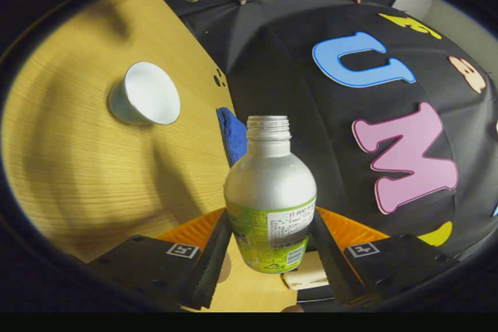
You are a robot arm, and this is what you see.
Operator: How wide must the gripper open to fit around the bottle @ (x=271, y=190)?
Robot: 56 millimeters
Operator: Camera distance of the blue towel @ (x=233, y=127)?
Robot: 467 millimeters
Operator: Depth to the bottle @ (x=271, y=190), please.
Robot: 94 millimeters
